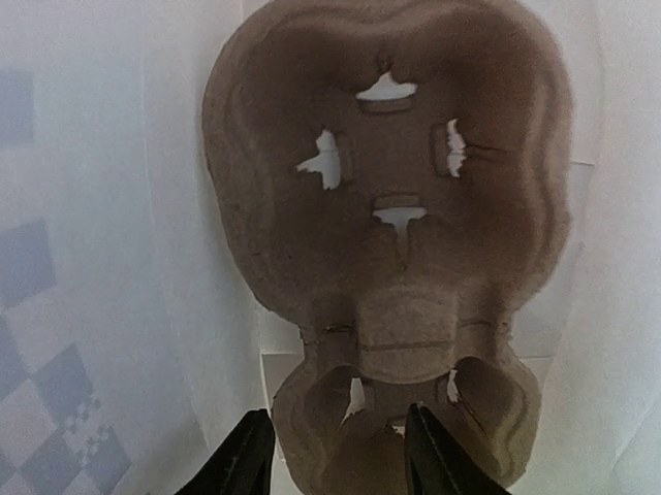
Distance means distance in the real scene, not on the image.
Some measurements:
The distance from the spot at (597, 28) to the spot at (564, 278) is 5 inches.
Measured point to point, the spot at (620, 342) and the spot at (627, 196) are 3 inches apart.
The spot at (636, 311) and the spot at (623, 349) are 1 inch apart.
